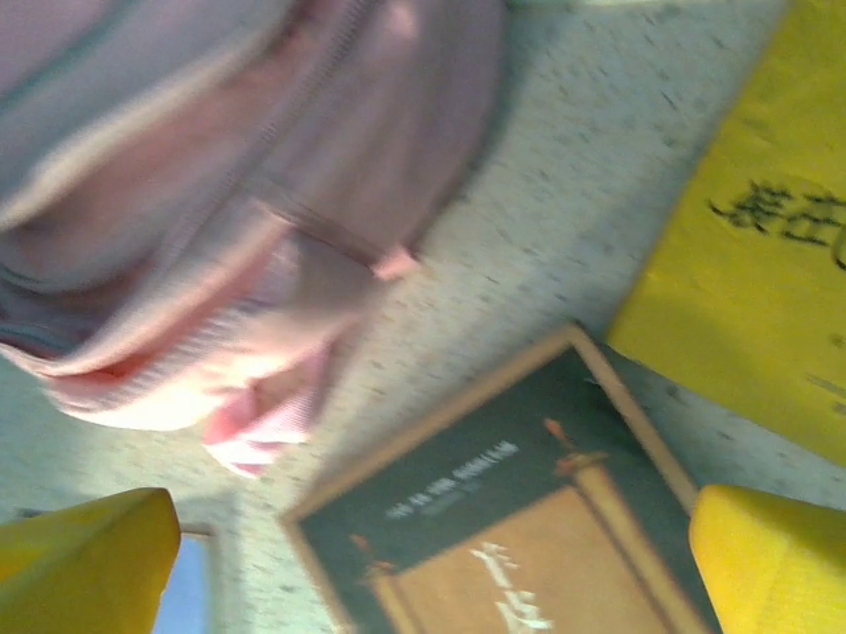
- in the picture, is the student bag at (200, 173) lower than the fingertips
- no
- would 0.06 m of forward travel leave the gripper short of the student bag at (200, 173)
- yes
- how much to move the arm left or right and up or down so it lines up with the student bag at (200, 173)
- left: 0.081 m and up: 0.039 m
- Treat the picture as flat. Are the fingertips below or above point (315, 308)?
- below
